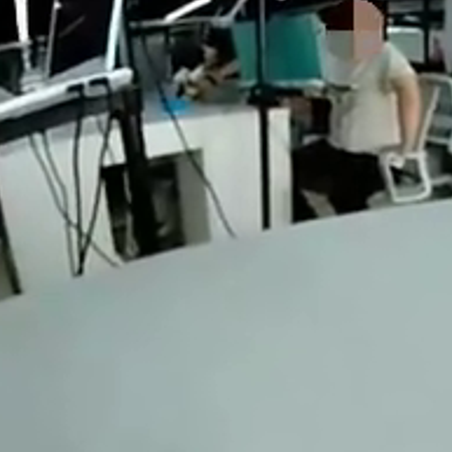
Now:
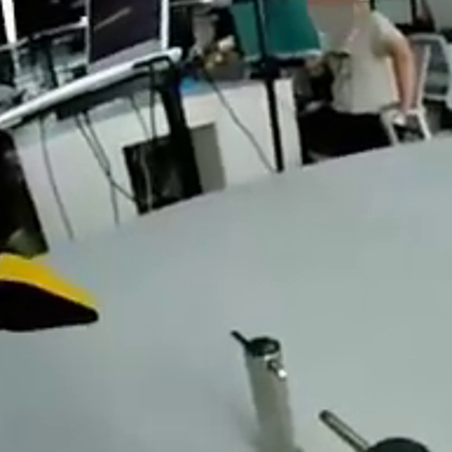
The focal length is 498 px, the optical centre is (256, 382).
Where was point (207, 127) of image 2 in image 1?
[194, 153]
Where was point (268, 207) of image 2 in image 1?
[202, 294]
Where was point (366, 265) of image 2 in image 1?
[306, 429]
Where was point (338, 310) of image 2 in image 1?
out of view
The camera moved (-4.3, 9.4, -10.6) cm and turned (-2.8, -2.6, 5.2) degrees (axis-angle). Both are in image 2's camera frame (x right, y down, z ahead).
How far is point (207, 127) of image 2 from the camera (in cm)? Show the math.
Same point in image 1: (194, 153)
Lens distortion: too large to triangulate
Estimated depth ≈ 186.8 cm
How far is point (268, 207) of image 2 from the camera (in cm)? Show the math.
Same point in image 1: (202, 294)
Lens distortion: too large to triangulate
Estimated depth ≈ 48.2 cm
